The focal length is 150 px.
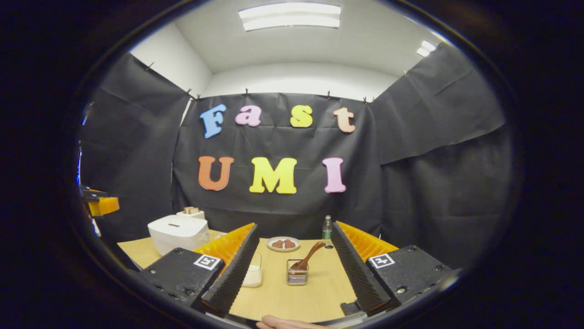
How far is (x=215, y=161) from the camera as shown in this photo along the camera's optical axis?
3.497ft

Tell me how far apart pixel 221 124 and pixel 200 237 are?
105.2 cm

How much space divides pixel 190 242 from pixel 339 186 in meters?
1.003

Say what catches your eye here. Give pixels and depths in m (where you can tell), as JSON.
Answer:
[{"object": "chopstick holder", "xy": [297, 277], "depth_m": 0.360}, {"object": "water bottle", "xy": [326, 227]}, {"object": "small plate", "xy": [283, 243], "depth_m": 0.797}]

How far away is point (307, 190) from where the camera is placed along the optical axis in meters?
1.065

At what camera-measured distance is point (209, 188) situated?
1.004 m

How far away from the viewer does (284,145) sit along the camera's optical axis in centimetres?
114.6

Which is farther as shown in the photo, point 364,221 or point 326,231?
point 364,221

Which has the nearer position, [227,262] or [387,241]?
[227,262]

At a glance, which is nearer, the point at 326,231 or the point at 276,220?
the point at 326,231

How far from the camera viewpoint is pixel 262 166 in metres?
1.099

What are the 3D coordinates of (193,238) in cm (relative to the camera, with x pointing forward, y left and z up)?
(36.2, 35.0, -27.8)

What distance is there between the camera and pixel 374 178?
3.429 ft

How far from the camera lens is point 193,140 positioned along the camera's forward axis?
1048mm

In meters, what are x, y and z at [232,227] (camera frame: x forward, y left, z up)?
(0.963, 0.462, -0.511)

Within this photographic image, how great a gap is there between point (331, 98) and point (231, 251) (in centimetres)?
146.7

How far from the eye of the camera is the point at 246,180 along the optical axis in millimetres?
1067

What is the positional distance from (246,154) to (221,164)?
225mm
